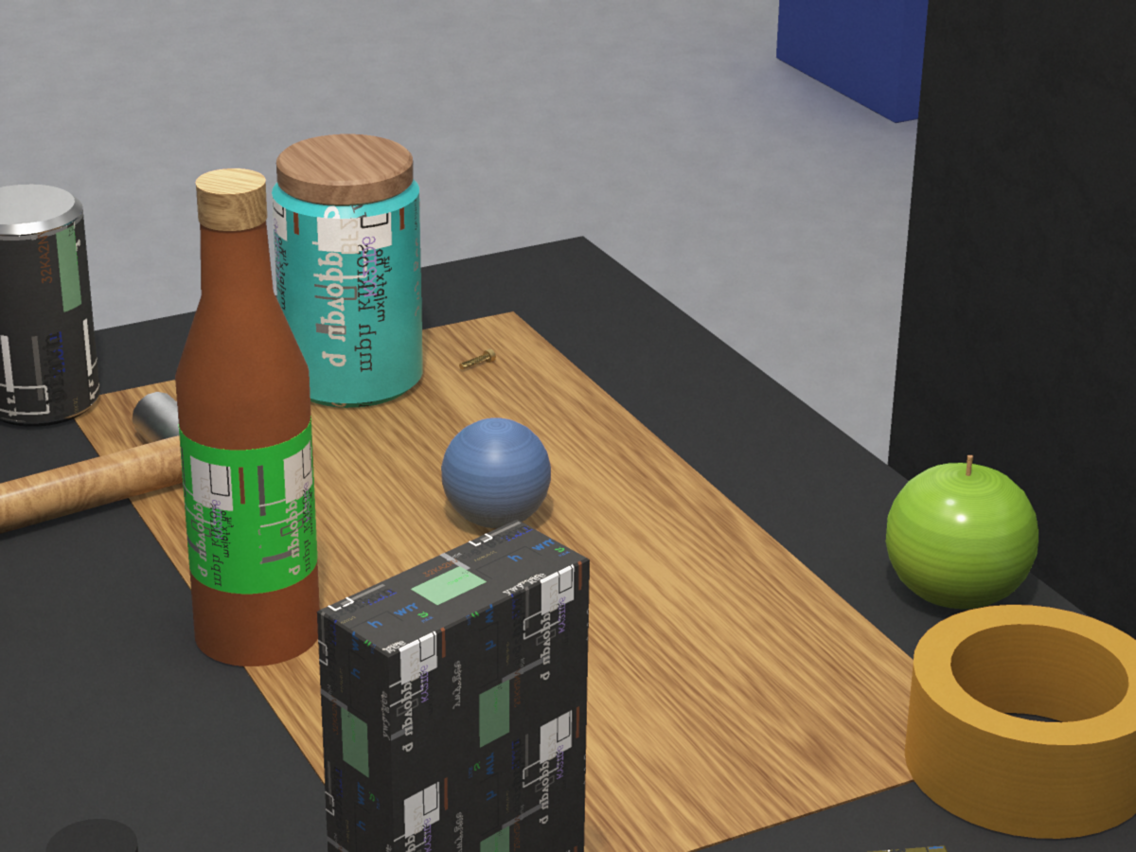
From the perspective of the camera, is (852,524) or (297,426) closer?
(297,426)

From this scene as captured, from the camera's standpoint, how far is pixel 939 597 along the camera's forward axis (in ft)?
3.626

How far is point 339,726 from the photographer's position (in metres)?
0.807

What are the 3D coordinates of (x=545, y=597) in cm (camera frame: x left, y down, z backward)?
(0.8, 6.1, -81.7)

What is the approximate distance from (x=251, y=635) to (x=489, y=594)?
0.948 ft

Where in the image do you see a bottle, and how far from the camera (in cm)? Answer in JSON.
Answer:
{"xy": [245, 442], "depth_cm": 101.7}

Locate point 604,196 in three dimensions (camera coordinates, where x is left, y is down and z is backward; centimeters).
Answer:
(-6.3, -39.6, -395.0)

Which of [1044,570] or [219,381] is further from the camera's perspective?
[1044,570]

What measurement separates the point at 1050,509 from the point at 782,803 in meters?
0.670

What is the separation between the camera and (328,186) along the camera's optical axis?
4.070 feet

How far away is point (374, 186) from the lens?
1245 millimetres

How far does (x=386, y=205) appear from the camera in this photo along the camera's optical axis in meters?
1.255

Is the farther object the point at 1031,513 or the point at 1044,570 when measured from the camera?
the point at 1044,570

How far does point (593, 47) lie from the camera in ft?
15.290

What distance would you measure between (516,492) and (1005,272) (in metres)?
0.561

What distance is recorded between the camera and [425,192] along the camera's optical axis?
3955 mm

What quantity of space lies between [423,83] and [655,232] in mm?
843

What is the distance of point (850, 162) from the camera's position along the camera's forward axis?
161.73 inches
